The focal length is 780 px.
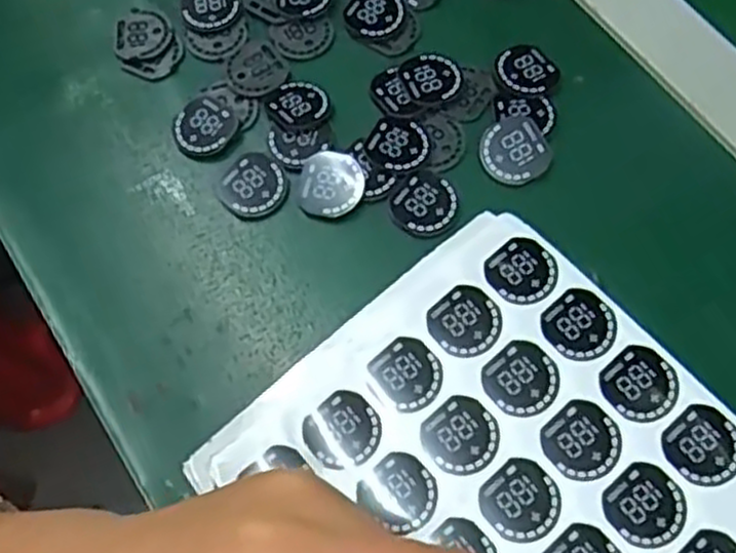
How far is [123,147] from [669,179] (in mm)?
254

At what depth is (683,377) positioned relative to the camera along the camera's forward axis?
0.32 metres

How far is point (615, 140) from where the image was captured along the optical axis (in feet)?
1.19

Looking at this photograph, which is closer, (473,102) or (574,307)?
(574,307)

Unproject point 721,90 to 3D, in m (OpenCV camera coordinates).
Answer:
(0.169, -0.089, 0.373)

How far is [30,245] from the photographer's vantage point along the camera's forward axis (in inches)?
13.92

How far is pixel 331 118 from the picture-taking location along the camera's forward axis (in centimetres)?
36.9

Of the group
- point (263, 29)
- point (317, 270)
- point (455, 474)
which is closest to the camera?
point (455, 474)

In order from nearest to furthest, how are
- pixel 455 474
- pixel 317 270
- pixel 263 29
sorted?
pixel 455 474
pixel 317 270
pixel 263 29

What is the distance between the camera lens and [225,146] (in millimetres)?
367

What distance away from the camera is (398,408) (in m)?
0.32

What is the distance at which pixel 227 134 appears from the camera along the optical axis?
36.7 centimetres

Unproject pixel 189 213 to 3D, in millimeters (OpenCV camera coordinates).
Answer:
(-82, -29, 357)

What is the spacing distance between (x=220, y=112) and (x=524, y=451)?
0.680ft

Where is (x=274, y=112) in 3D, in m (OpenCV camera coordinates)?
(-0.044, -0.078, 0.369)

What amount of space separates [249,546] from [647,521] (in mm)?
193

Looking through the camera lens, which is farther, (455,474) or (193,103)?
(193,103)

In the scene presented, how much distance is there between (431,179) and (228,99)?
0.11 metres

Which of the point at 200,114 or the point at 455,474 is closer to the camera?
the point at 455,474

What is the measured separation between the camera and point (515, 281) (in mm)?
335

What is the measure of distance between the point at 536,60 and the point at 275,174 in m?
0.14

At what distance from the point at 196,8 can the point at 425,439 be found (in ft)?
0.80

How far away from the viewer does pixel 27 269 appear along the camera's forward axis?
1.152 feet
